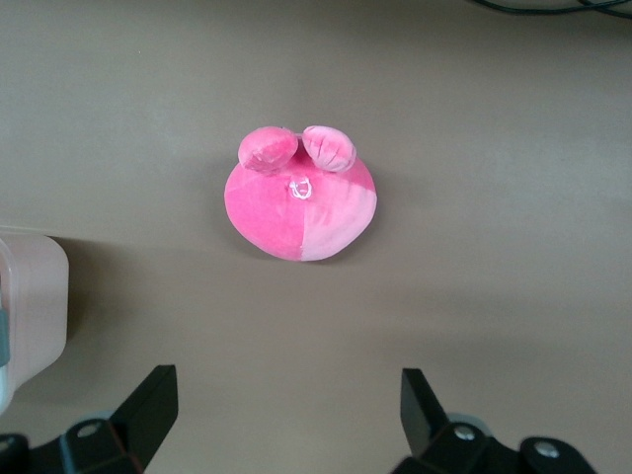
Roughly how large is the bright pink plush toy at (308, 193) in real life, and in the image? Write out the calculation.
True span ≈ 18.2 cm
Edge pixels: (225, 193), (375, 193)
Apparent span = 375 − 225 = 150 px
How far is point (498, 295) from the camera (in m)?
0.557
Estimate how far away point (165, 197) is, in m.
0.549
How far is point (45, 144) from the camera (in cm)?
54.3
